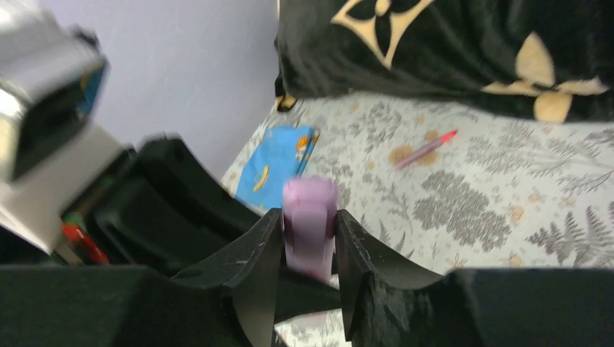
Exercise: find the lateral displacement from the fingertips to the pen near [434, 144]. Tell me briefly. It's 185 mm to the right.
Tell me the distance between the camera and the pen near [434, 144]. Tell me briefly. About 465 mm from the camera.
